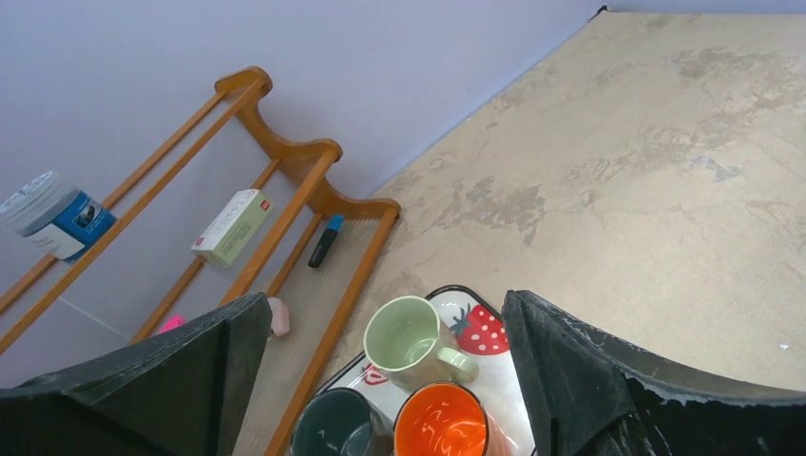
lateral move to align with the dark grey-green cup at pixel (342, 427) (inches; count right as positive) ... -2.5
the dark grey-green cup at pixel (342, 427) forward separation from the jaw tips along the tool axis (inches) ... 2.3
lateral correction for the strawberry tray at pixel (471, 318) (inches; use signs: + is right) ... 3.3
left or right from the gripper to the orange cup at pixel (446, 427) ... right
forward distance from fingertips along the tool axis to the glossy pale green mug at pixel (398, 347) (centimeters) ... 13.8
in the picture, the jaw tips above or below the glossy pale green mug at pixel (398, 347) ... above
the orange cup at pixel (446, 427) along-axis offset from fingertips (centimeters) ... 4.3
